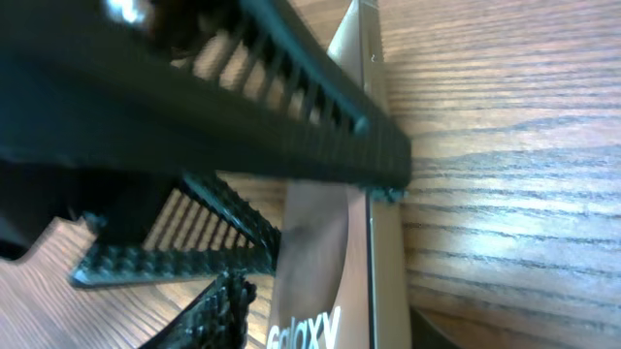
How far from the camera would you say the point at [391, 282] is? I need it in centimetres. About 7.4cm.
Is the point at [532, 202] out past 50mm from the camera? Yes.
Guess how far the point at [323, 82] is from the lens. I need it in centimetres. About 7.2cm.
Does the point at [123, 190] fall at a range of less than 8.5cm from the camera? No.
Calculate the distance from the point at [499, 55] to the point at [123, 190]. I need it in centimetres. About 17.5cm.
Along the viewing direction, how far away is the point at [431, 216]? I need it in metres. About 0.136m.
